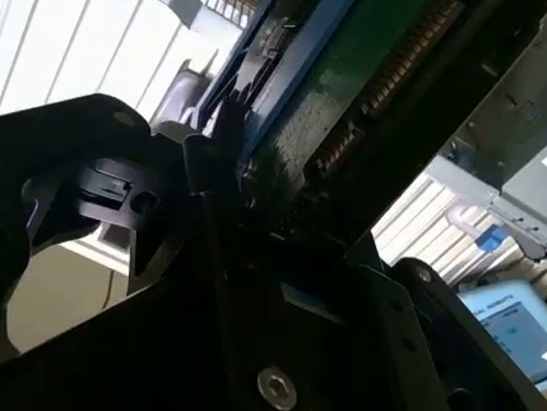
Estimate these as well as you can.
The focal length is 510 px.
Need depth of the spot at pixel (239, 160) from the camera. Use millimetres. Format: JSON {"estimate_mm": 125}
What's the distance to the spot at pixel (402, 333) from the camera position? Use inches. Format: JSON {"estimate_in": 3.6}
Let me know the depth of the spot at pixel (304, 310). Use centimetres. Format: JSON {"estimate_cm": 9.8}
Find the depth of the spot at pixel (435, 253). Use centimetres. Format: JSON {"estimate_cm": 58.7}
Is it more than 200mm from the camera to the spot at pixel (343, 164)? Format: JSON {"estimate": false}
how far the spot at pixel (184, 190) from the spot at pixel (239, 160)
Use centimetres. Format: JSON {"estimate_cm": 2.1}
